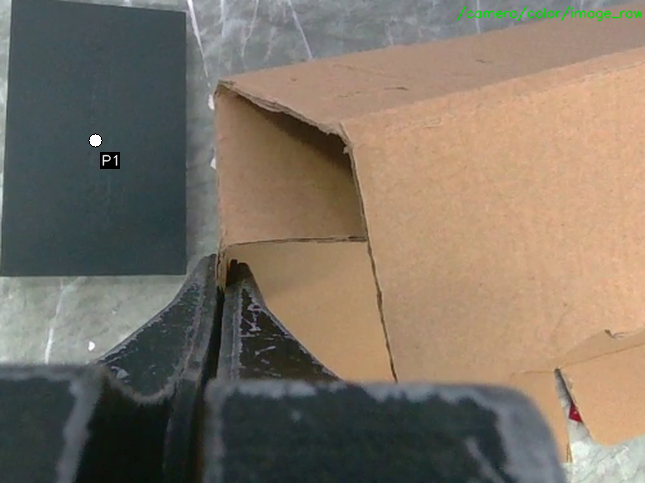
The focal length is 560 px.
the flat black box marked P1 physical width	9.9 cm.
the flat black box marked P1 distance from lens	31.3 cm.
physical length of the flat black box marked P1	15.6 cm.
